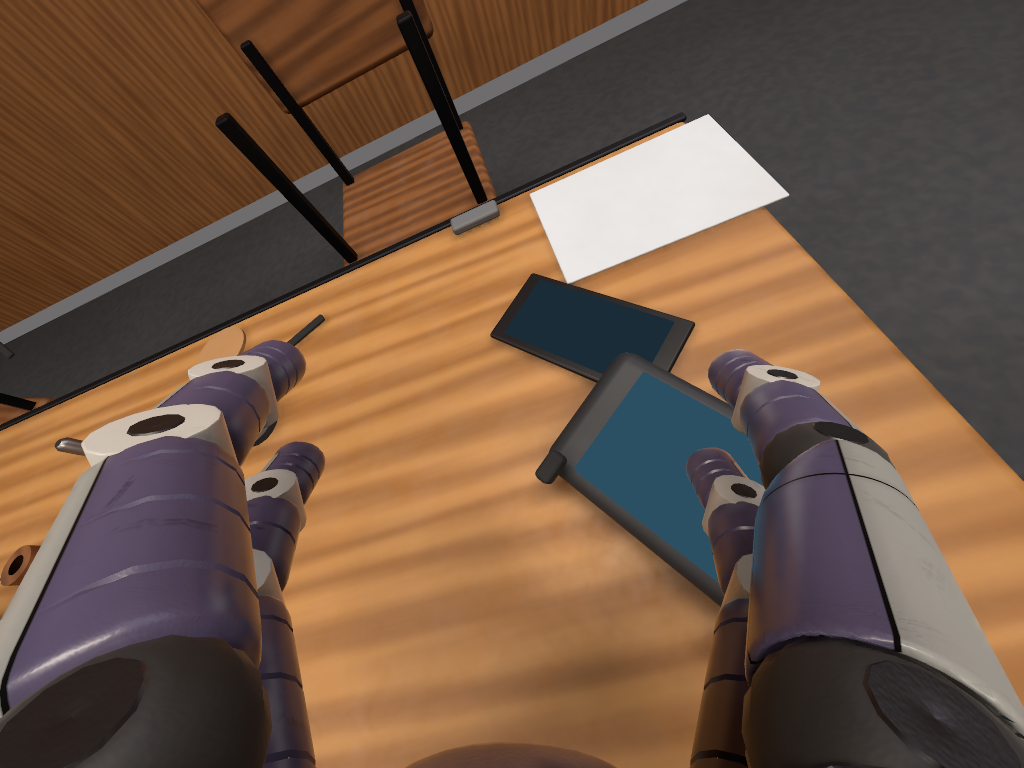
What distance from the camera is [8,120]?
1.913 metres

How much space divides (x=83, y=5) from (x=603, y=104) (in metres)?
2.421

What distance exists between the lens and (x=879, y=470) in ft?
0.281

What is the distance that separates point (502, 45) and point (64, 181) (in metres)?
2.716

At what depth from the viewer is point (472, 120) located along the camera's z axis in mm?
2131

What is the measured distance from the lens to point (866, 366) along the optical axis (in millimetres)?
341

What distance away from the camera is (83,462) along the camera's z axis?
0.634 meters

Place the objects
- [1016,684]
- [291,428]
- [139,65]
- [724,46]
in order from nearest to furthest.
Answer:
[1016,684]
[291,428]
[724,46]
[139,65]

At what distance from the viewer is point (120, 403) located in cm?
67.6

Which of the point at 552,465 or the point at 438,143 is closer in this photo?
the point at 552,465

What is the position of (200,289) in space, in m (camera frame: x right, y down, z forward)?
(-1.902, -0.577, 2.242)

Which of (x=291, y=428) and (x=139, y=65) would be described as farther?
(x=139, y=65)

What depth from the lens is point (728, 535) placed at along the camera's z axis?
15.2cm

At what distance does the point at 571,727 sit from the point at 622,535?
0.153 metres

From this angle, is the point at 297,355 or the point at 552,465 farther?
the point at 552,465

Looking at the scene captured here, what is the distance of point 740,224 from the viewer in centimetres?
44.5

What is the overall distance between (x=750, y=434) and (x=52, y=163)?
11.780 feet

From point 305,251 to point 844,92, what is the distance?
2.560m

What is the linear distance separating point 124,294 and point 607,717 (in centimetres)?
363.6

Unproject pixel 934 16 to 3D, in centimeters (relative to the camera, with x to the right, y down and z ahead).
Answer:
(165.7, -144.2, 144.0)

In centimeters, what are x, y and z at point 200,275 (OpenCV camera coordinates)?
(-196.4, -68.4, 231.5)

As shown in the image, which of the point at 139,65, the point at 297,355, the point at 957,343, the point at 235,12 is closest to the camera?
the point at 297,355

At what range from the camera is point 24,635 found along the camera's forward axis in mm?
48
